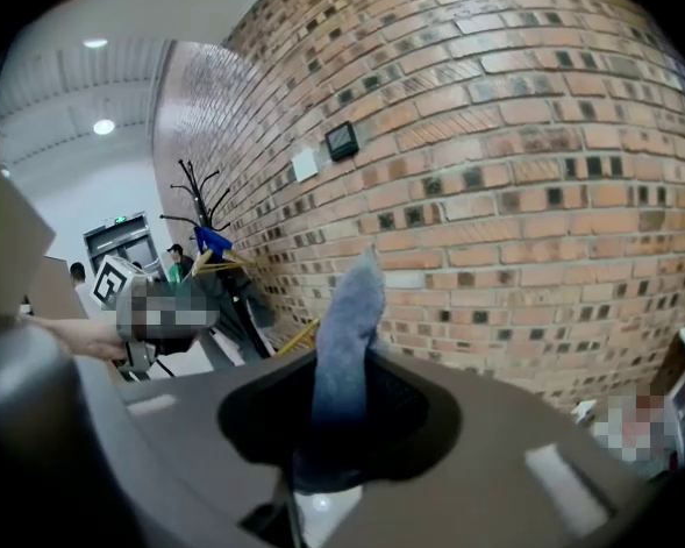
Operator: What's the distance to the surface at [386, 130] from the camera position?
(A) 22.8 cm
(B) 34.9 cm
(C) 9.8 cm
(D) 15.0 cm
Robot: (B) 34.9 cm
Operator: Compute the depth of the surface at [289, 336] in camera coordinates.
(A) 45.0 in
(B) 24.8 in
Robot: (A) 45.0 in
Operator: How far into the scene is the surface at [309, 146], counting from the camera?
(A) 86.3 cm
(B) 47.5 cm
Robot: (B) 47.5 cm
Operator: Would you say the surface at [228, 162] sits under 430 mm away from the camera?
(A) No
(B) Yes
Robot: (A) No
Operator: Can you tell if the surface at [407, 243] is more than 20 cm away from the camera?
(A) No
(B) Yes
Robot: (B) Yes
